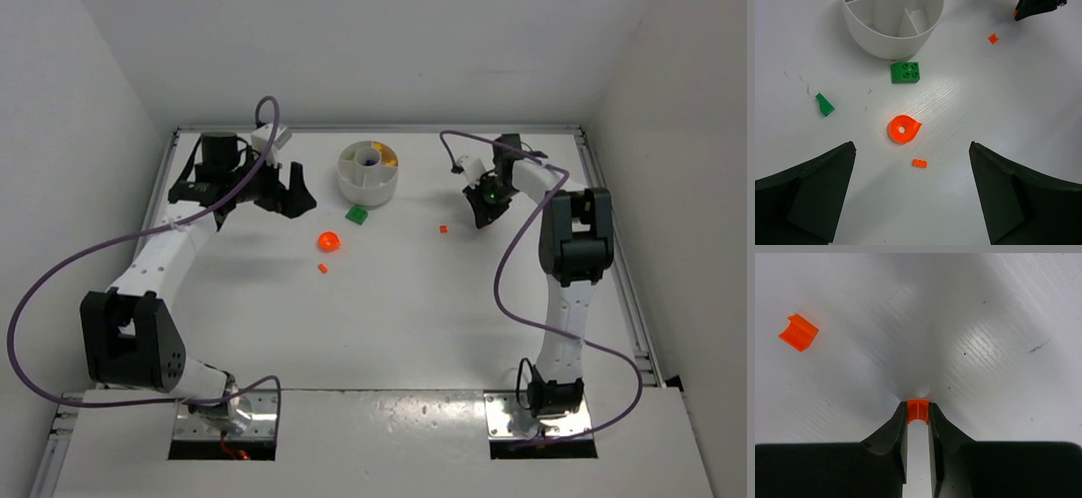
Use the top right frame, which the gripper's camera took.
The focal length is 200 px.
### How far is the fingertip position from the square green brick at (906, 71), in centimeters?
Approximately 22.3 cm.

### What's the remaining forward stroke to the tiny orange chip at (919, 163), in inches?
About 3.5 in, forward only.

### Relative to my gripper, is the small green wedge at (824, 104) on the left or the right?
Hmm, left.

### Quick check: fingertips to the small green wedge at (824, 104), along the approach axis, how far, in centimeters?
Approximately 14.1 cm.

